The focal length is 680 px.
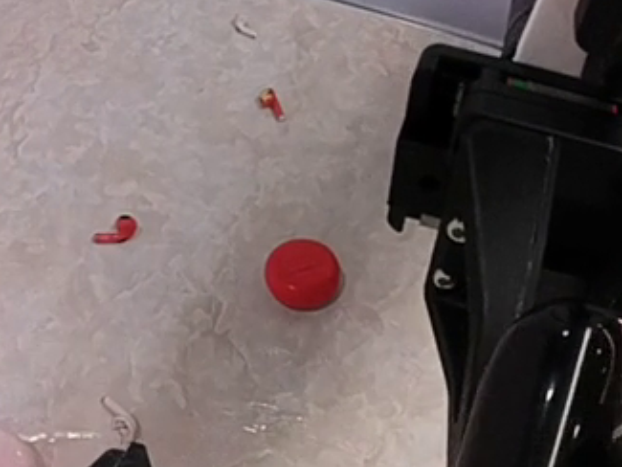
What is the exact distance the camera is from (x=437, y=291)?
18.0 cm

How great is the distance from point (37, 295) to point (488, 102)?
372 millimetres

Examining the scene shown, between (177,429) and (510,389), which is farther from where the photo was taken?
(177,429)

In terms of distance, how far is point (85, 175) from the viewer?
506mm

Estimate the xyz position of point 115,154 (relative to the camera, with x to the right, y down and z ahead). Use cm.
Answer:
(-15.6, -6.0, 52.2)

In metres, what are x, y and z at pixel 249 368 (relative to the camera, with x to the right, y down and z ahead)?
(-0.038, 0.084, 0.414)

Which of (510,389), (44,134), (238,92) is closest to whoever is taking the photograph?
(510,389)

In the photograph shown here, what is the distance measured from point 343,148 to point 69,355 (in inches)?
10.38

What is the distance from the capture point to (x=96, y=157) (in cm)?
51.7

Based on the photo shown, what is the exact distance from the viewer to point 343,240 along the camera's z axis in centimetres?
47.9

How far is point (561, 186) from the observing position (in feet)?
0.514

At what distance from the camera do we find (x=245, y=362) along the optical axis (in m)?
0.416

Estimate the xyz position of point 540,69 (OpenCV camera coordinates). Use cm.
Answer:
(5.9, -4.1, 16.3)

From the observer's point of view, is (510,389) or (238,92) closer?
(510,389)

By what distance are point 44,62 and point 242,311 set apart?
1.074 feet

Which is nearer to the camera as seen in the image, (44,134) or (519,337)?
(519,337)

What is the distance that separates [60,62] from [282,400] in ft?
1.265

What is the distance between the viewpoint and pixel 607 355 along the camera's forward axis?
103 mm

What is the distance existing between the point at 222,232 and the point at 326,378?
132 mm

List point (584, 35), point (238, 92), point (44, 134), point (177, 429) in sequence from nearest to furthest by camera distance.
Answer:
1. point (584, 35)
2. point (177, 429)
3. point (44, 134)
4. point (238, 92)

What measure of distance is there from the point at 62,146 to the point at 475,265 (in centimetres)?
45.7

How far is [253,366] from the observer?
1.362ft

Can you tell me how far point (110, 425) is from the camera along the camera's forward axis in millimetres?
383
